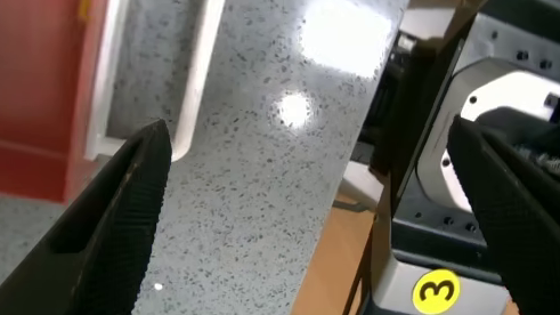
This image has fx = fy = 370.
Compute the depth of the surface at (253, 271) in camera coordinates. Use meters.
around 0.292 meters
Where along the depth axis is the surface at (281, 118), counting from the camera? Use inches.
around 10.1 inches
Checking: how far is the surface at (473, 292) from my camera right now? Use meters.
around 0.361 meters
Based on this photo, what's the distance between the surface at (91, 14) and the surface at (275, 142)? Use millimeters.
around 141 millimeters
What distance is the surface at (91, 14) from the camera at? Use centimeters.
around 15.6 centimeters
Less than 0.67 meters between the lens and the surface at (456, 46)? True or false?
true
